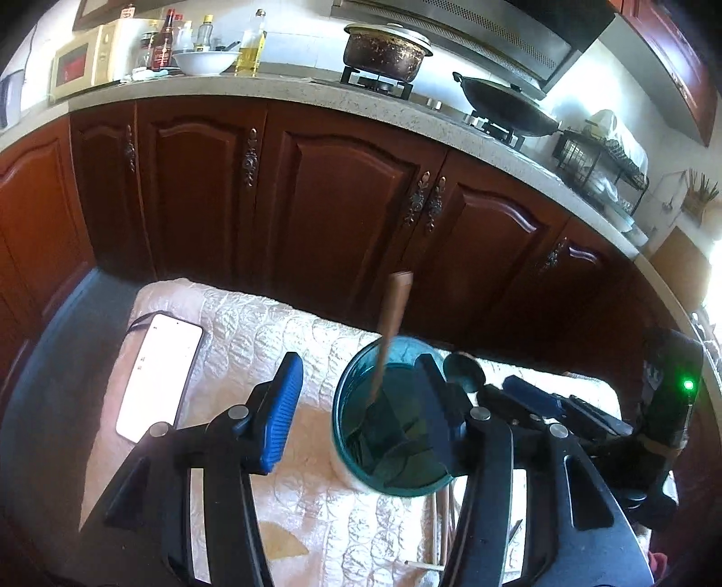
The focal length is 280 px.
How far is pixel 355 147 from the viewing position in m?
0.537

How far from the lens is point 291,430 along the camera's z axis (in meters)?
0.269

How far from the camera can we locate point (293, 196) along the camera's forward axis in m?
0.626

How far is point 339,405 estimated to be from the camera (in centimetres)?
18.6

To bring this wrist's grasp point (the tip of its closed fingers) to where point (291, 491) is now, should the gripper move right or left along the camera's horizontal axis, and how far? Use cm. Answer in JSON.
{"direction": "left", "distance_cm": 6.5}

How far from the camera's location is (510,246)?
666mm

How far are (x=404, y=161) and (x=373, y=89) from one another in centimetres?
29.9

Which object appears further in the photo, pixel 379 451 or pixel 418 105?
pixel 418 105

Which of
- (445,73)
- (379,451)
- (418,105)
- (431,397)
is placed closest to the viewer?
(431,397)

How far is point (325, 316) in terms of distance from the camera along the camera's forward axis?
0.906m

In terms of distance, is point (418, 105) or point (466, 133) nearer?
point (466, 133)

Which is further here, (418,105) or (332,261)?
(332,261)

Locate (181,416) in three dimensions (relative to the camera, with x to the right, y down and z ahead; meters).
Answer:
(-0.190, 0.131, 0.236)

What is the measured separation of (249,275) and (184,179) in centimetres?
35.3

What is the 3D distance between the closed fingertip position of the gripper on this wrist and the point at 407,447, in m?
0.124

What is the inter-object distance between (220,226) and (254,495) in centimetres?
67.5

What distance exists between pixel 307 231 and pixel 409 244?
0.857ft

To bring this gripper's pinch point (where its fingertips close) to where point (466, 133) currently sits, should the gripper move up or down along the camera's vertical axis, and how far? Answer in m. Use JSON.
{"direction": "up", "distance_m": 0.368}

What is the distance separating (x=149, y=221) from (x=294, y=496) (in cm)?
86.1

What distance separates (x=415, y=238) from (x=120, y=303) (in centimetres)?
112.1

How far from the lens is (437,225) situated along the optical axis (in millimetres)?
648

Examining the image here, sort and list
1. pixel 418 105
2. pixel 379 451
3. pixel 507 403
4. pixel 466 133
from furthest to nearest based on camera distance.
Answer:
pixel 418 105, pixel 466 133, pixel 379 451, pixel 507 403

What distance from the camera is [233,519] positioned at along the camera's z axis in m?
0.041

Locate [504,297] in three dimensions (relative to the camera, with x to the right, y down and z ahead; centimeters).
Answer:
(46.1, 0.6, 78.6)

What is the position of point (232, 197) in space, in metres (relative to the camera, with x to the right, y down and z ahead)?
(-0.316, -0.248, 0.628)

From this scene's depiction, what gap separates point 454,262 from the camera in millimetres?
719

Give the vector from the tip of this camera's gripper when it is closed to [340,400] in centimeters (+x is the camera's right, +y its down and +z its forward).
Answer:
(-1.1, 4.0, 5.8)
